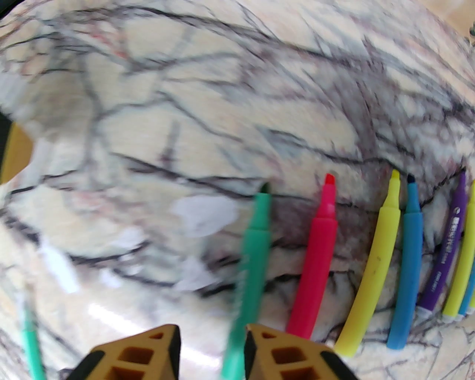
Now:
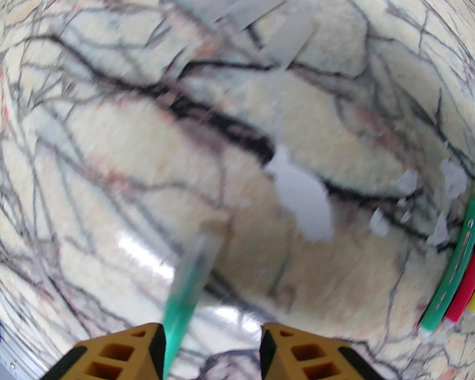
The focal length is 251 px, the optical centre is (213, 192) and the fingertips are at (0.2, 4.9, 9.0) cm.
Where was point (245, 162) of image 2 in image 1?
[32, 249]
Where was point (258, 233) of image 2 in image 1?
[45, 289]
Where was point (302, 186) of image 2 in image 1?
[56, 259]
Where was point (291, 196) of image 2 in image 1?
[52, 266]
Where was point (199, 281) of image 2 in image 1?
[26, 317]
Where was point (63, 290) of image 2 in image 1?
out of view
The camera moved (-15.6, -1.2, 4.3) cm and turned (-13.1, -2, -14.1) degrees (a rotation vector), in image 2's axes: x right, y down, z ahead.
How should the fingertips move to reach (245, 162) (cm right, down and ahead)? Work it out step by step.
In image 1: (32, 249)
Lens distortion: too large to triangulate
Depth: about 11.6 cm
Right of the camera = (x - centre x) * depth / focal length = (245 - 213) * 11.6 / 251 = 1.5 cm
Down from the camera = (y - centre y) * depth / focal length = (162 - 192) * 11.6 / 251 = -1.4 cm
From the fingertips = (right, down, depth) - fingertips = (1.5, -1.4, 11.6) - (0.2, 4.9, 9.0) = (1.3, -6.3, 2.6) cm
Would the fingertips close on that exact spot? no
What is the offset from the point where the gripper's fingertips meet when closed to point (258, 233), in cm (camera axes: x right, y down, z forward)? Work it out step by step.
In image 1: (45, 289)
Lens distortion: too large to triangulate
Depth: about 11.7 cm
Right of the camera = (x - centre x) * depth / focal length = (258 - 213) * 11.7 / 251 = 2.1 cm
Down from the camera = (y - centre y) * depth / focal length = (233 - 192) * 11.7 / 251 = 1.9 cm
From the fingertips = (right, down, depth) - fingertips = (2.1, 1.9, 11.7) - (0.2, 4.9, 9.0) = (1.9, -3.0, 2.7) cm
Would the fingertips close on that exact spot? no
